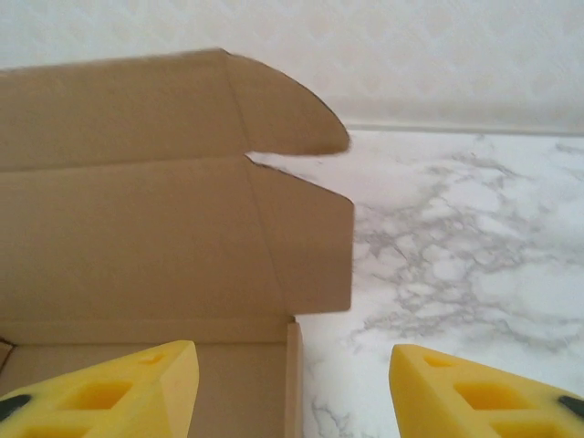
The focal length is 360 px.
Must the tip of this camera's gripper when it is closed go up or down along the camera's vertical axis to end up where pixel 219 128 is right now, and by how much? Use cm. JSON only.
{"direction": "up", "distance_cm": 7.2}

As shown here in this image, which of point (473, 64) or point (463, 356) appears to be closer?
point (463, 356)

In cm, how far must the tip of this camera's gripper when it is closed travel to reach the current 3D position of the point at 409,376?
2.9

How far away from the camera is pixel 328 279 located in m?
0.219

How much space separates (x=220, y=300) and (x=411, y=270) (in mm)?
186

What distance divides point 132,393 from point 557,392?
7.8 cm

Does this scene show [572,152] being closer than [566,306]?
No

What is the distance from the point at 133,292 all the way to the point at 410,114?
0.392 meters

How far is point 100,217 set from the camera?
18.6 cm

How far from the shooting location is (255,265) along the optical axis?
213 mm

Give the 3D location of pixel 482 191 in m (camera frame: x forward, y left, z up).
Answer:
(0.388, -0.207, 0.034)

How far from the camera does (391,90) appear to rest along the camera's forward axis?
17.73 inches

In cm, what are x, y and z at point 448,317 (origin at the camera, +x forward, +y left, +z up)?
(31.0, -13.6, -8.2)

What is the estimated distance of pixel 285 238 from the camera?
0.191m

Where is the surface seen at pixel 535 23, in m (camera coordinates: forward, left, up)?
(0.359, -0.246, 0.201)

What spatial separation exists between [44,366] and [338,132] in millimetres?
347

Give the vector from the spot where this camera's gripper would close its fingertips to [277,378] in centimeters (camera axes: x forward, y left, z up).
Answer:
(19.8, 1.2, -9.1)

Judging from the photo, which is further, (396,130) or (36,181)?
(396,130)

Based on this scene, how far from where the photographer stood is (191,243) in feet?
0.658

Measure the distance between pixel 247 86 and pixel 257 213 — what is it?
7.0cm

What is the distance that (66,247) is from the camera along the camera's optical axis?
0.210 meters

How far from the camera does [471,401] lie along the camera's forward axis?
0.071 meters

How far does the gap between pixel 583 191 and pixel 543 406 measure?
0.414 m

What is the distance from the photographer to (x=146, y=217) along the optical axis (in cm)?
18.4

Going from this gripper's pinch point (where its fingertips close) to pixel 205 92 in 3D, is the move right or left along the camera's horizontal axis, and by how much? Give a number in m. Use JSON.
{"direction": "left", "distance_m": 0.030}

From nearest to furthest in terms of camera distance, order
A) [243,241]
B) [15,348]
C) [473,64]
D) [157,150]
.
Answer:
[157,150]
[243,241]
[15,348]
[473,64]

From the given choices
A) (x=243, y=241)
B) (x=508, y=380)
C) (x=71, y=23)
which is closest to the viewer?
(x=508, y=380)
